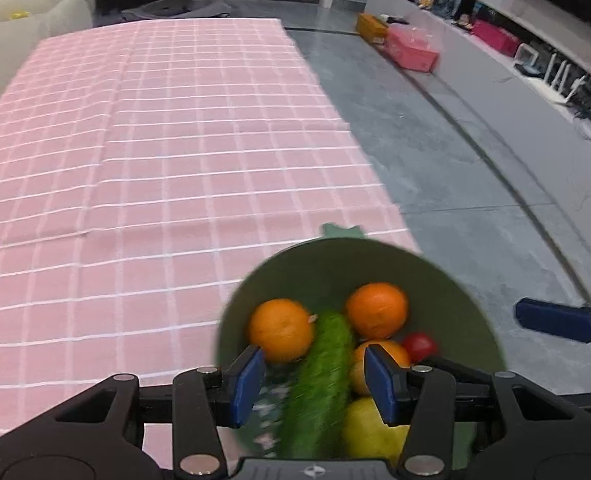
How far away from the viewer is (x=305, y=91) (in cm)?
59.2

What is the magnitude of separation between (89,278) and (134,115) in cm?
27.6

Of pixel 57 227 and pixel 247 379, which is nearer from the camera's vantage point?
pixel 247 379

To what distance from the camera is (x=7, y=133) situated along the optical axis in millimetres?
436

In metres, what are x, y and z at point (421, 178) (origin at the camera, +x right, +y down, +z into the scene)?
(0.405, -0.203, 1.172)

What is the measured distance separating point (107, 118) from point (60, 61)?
12.62 inches

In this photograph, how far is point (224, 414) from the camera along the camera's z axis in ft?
0.31

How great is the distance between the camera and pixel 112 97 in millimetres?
512

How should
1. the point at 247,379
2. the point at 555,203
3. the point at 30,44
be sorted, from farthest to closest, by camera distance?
the point at 555,203 → the point at 30,44 → the point at 247,379

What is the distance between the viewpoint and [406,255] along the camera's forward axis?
0.28 meters

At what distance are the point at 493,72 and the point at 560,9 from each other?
0.50 meters

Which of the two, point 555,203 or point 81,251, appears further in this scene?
point 555,203

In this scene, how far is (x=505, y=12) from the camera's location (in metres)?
1.52

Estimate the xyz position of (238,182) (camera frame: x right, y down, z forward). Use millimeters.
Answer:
(-63, -64, 419)

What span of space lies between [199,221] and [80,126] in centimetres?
26.5

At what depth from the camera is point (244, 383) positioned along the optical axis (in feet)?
0.35

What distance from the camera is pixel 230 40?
0.71 meters

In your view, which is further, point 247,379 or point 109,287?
point 109,287

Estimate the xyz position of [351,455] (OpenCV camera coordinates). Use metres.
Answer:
(0.034, 0.133, 0.208)

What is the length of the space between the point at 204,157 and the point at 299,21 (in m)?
2.16

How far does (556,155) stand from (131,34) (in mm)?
1471

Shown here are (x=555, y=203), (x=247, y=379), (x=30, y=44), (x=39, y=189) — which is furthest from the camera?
(x=555, y=203)

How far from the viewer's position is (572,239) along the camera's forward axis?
43.57 inches
